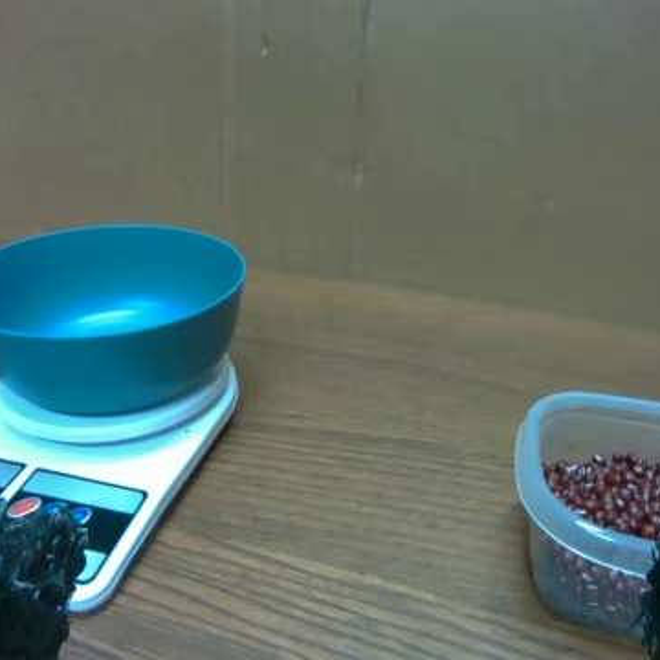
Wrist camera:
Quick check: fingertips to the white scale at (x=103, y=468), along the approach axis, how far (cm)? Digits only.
19.2
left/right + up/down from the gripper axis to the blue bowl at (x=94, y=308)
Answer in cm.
left: 20.3 / down: 9.5
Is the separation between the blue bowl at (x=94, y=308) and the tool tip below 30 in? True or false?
true
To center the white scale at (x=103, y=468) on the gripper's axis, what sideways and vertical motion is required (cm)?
left: 14.9 / down: 13.5
